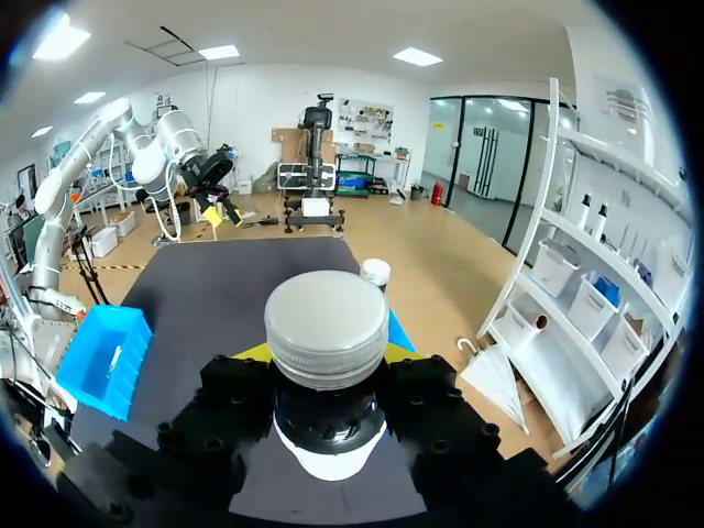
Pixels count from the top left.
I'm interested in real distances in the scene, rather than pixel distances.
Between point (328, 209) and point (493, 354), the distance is 2.19 m.
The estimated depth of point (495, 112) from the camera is 2.52 m.
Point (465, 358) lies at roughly 1.27 m from the camera.
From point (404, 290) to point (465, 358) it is 0.77 m.
